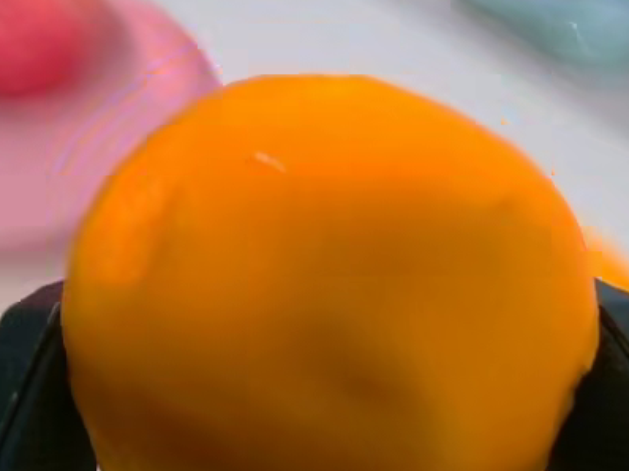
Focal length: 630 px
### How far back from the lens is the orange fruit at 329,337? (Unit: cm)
About 5.9 cm from the camera.

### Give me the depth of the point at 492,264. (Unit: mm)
Approximately 65 mm.

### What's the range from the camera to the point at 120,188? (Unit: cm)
Looks like 6.7 cm.

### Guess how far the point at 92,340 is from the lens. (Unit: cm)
The point at 92,340 sits about 6.3 cm away.

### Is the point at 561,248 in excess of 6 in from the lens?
No

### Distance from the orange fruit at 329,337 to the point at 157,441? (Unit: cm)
I get 2.0 cm.

